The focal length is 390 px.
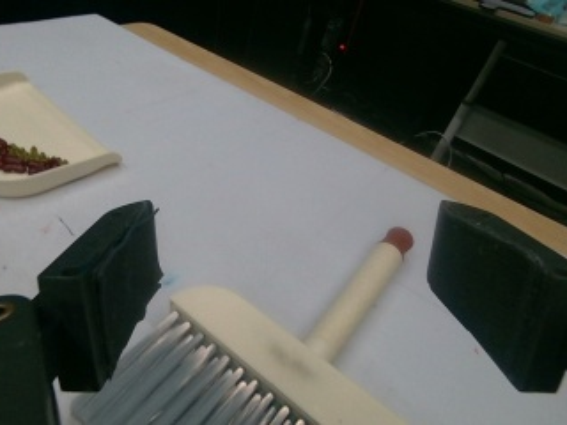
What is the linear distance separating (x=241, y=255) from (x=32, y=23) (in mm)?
489

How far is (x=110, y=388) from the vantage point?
179 millimetres

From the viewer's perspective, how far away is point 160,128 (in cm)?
38.4

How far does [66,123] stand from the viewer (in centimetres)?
35.5

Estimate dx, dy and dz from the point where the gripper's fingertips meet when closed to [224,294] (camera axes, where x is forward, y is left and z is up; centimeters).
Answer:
(10.9, 3.7, -4.1)

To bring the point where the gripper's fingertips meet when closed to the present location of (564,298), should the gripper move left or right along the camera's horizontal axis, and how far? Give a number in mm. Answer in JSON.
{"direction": "right", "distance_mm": 44}

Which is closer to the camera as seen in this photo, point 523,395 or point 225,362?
point 225,362

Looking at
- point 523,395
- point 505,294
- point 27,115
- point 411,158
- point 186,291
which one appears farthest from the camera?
point 411,158

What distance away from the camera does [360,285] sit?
0.258 m

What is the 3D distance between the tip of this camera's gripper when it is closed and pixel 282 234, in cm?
19.4

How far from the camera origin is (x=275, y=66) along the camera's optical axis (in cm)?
175.0

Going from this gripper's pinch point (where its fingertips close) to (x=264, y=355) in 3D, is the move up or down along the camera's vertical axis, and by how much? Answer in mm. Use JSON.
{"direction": "down", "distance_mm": 68}

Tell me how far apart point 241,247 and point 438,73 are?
1.584 metres

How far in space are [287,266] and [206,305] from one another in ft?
0.274

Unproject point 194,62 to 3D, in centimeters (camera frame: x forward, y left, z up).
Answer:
(56.9, 13.5, 22.4)

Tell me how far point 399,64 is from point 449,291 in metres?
1.840

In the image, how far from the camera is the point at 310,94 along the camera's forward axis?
76.79 inches

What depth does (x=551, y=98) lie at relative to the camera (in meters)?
1.378

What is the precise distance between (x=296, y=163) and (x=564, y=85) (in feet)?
4.553

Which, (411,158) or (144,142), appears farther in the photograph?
(411,158)

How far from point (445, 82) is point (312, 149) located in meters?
1.407

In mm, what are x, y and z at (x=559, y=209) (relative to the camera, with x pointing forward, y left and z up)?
(1762, -1218, 11)

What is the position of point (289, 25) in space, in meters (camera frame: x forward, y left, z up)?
(1.663, -0.025, 0.808)

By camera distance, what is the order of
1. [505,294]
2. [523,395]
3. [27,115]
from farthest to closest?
[27,115] → [523,395] → [505,294]

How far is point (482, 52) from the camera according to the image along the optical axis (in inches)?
56.65

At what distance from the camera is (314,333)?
0.744ft

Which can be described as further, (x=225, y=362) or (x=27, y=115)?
(x=27, y=115)
